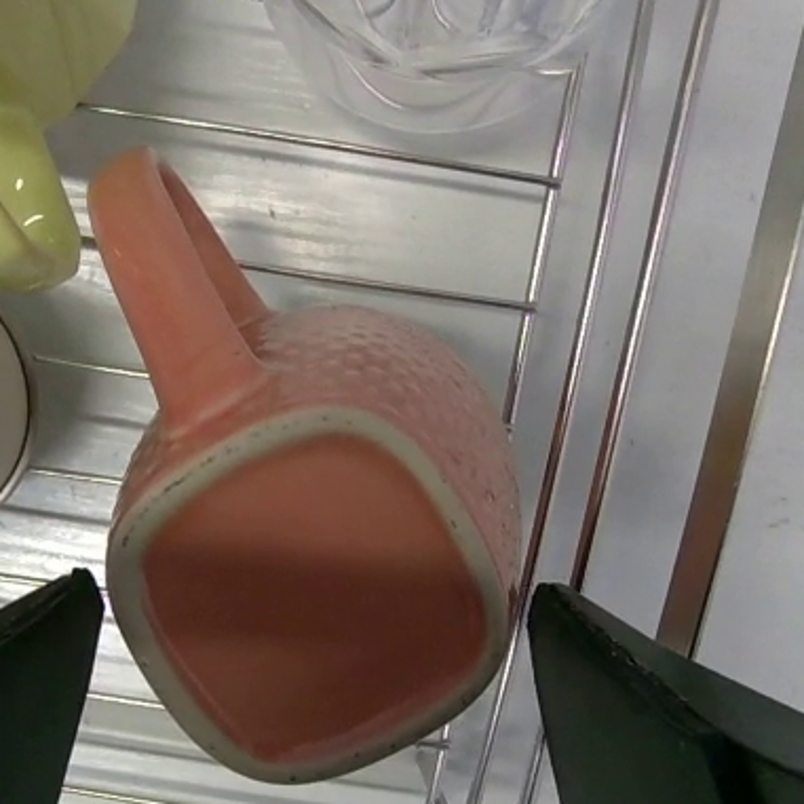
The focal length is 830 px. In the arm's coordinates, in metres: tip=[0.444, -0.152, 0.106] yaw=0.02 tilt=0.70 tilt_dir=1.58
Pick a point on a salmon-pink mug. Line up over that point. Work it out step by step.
Salmon-pink mug: pixel (317, 530)
Spot straight below the gripper: (312, 597)
Gap right in the picture ~ 0.002 m
Gap up in the picture ~ 0.020 m
Picture right, in the arm's axes = (cos(yaw), sin(yaw)) = (cos(0.02), sin(0.02)) = (1.000, 0.020)
Picture up, in the arm's axes = (-sin(yaw), cos(yaw)) = (-0.020, 1.000)
Move = gap right * picture right + gap up * picture up = 0.002 * (1.000, 0.020) + 0.020 * (-0.020, 1.000) = (0.002, 0.020) m
New position = tip + move = (0.444, -0.152) + (0.002, 0.020) = (0.446, -0.132) m
Distance to move = sqrt(0.002**2 + 0.020**2) = 0.02010 m
Lined up before the move (within 0.02 m)? 0.02010 >= 0.02, so no
